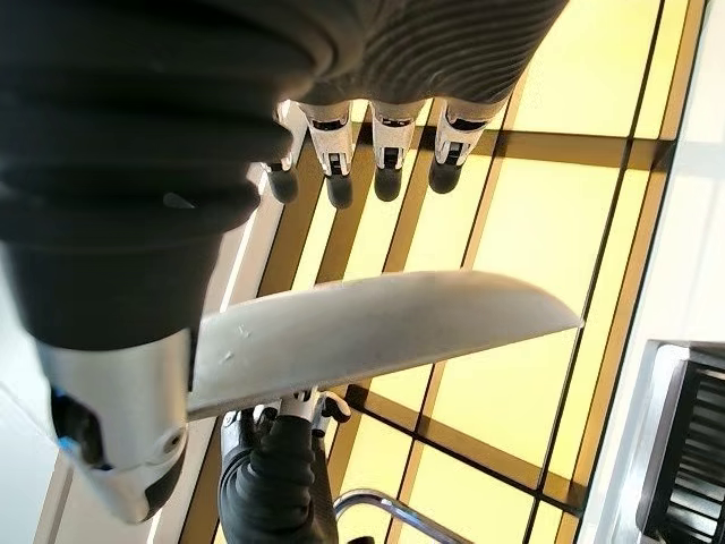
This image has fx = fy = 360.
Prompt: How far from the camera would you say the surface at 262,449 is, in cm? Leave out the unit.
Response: 20.6

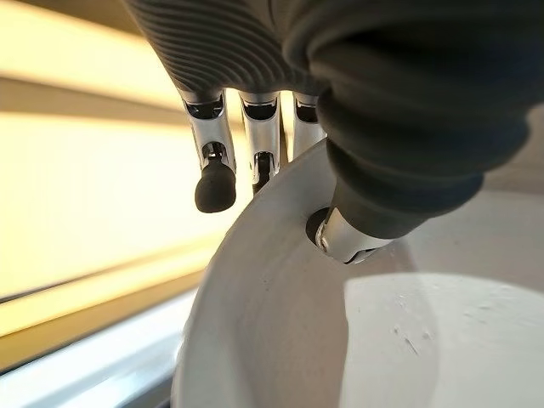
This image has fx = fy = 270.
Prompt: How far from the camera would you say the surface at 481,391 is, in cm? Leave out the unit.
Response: 11.5

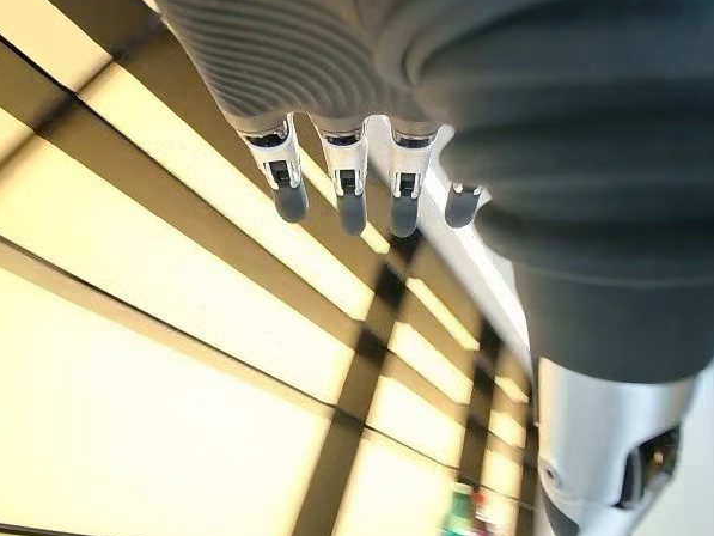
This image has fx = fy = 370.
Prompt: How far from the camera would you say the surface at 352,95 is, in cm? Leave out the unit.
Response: 10.0

